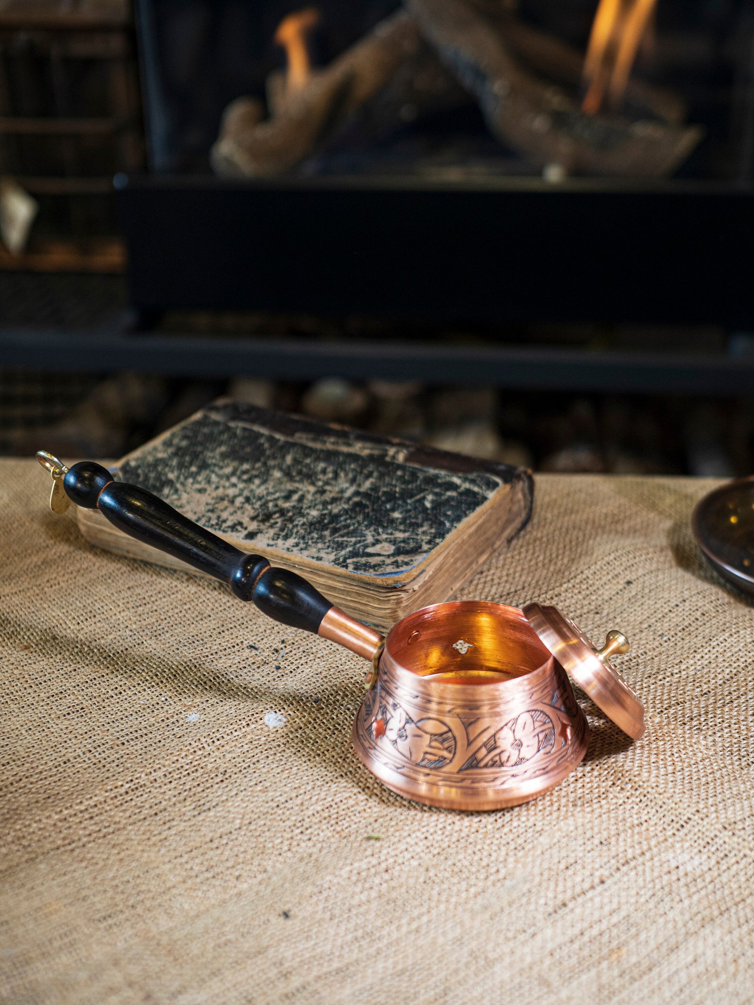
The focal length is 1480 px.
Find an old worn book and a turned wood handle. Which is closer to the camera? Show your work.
Old worn book: at (328, 504), depth ≈ 66.6 cm
Turned wood handle: at (196, 548), depth ≈ 55.3 cm
Comparison: 55.3 < 66.6
Closer: turned wood handle
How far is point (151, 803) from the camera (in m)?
0.532
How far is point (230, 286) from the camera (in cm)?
126.7
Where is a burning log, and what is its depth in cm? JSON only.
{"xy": [336, 102], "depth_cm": 127.3}
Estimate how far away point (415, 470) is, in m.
0.687
